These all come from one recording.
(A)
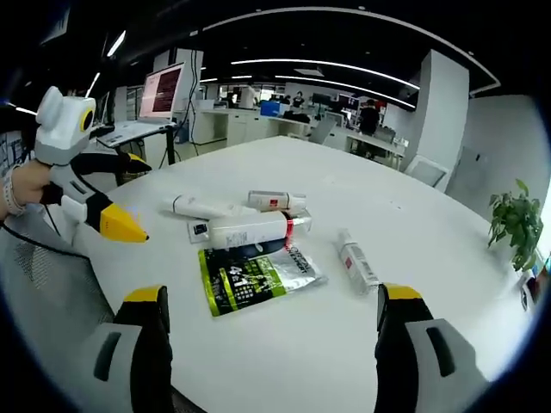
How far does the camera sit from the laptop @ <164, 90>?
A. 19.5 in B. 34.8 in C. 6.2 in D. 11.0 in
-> A. 19.5 in
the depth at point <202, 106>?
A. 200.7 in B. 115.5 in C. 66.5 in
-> B. 115.5 in
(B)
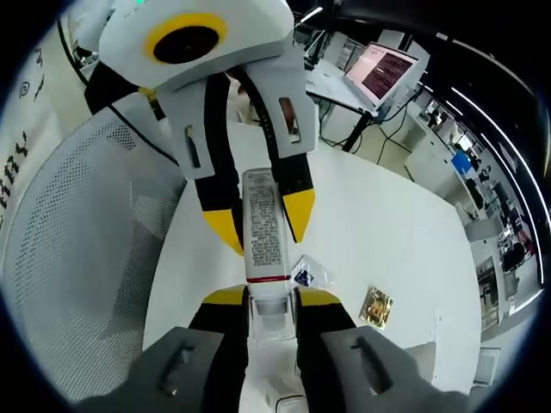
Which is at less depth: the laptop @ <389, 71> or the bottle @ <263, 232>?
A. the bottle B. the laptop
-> A. the bottle
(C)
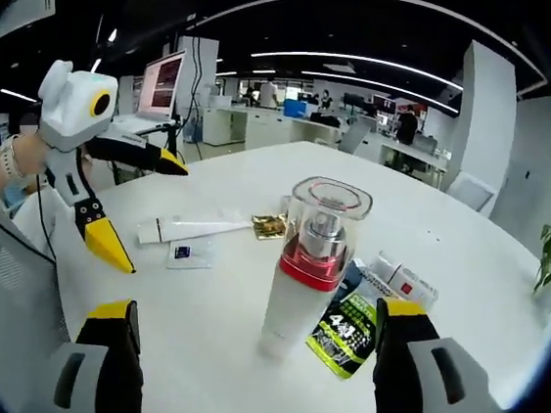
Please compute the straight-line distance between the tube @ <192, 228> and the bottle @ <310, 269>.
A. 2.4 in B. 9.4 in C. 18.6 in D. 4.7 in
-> B. 9.4 in
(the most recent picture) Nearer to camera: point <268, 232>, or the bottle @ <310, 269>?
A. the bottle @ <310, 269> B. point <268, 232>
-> A. the bottle @ <310, 269>
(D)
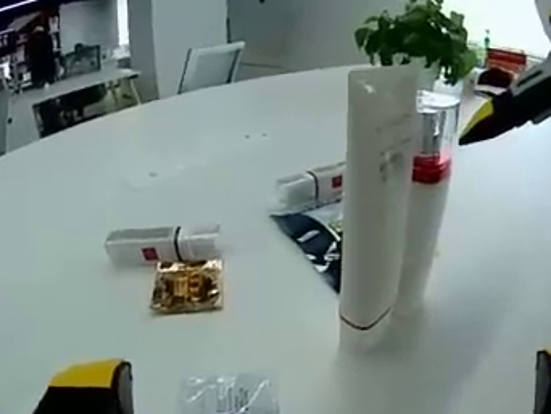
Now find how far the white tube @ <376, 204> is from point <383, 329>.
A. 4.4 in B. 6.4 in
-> A. 4.4 in
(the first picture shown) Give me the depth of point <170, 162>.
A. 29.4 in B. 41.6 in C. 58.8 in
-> A. 29.4 in
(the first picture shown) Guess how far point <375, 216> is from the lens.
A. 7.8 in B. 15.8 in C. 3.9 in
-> B. 15.8 in
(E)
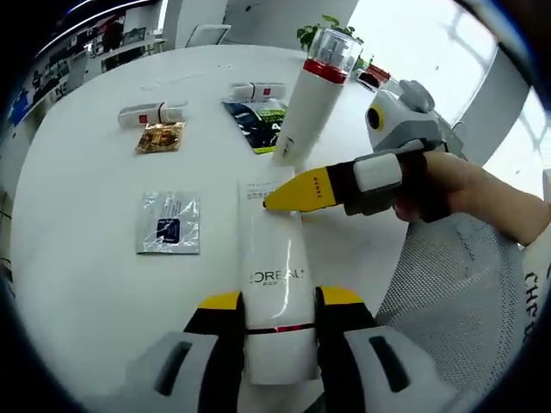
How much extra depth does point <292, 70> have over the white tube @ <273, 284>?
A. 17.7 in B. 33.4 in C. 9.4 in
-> A. 17.7 in
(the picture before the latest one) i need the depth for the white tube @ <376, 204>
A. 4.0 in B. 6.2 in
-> B. 6.2 in
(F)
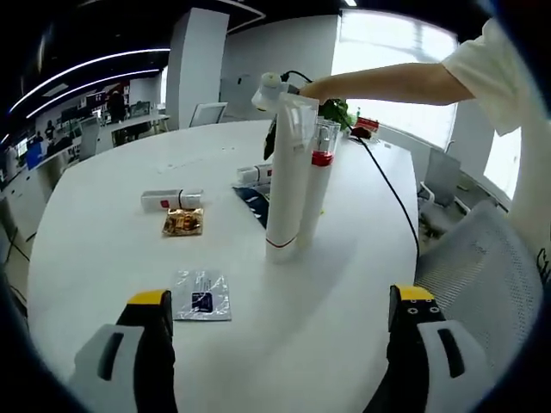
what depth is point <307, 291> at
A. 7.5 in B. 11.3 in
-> A. 7.5 in
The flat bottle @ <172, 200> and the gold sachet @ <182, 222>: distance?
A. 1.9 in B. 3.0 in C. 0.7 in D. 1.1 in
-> A. 1.9 in
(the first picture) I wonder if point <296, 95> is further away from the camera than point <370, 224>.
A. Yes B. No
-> A. Yes
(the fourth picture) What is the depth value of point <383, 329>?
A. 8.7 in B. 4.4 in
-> A. 8.7 in
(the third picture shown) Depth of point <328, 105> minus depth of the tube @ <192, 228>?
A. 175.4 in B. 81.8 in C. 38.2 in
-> A. 175.4 in
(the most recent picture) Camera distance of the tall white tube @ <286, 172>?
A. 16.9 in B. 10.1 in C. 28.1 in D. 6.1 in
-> D. 6.1 in
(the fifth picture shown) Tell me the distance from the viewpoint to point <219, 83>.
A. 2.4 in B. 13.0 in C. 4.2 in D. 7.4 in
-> B. 13.0 in
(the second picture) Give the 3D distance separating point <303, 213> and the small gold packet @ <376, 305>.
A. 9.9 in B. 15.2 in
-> A. 9.9 in
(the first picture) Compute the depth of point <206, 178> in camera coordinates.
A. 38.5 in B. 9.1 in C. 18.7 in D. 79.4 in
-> C. 18.7 in
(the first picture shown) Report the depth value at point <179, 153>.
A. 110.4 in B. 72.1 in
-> A. 110.4 in
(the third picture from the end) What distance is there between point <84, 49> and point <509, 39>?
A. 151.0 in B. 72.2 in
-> A. 151.0 in
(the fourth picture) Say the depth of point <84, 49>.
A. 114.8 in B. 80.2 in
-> A. 114.8 in
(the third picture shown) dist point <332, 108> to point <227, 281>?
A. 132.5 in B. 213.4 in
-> B. 213.4 in
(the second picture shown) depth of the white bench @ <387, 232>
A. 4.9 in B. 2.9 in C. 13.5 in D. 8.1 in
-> C. 13.5 in
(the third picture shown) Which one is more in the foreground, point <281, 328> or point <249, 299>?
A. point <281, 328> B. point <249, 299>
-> A. point <281, 328>
